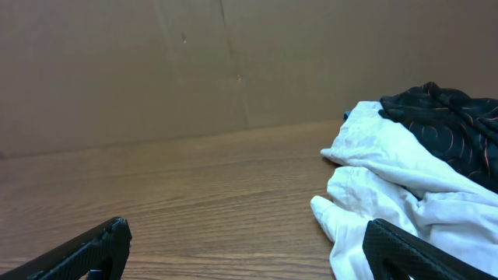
Operator: What's nearer the fingertips, the black fabric at (450, 120) or the white garment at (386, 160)? Return JSON.
Robot: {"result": "white garment"}
